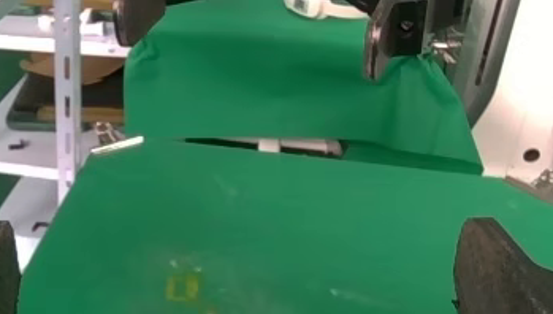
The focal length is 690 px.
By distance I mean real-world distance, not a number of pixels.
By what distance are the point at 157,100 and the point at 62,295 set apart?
2.756ft

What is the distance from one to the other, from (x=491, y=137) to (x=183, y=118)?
1.049 metres

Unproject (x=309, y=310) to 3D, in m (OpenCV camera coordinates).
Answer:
(0.030, 0.149, 0.672)

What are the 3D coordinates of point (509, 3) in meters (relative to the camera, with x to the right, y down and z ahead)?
(0.593, -0.394, 1.905)

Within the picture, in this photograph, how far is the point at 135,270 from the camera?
2.265ft

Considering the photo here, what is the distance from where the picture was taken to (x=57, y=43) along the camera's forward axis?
75.8cm

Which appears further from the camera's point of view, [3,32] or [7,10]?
[3,32]

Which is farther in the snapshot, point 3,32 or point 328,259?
point 3,32

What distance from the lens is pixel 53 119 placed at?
6.285 ft

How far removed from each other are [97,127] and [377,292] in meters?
1.204

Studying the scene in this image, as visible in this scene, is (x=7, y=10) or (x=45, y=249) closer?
(x=7, y=10)

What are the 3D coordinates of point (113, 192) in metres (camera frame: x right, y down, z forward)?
(-0.196, 0.043, 0.805)

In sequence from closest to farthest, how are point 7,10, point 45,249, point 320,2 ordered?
point 7,10
point 45,249
point 320,2

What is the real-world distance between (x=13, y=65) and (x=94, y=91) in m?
1.233

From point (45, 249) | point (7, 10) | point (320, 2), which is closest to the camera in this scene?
point (7, 10)

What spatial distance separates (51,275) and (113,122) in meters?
1.271

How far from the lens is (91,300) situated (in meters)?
0.642

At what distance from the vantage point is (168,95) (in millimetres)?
1440

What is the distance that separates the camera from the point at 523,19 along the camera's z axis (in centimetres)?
191.5

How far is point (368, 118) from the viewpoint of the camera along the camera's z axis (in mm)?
1463

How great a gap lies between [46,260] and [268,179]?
11.82 inches

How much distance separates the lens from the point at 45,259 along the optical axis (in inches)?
26.97

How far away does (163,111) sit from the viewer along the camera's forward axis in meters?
1.455
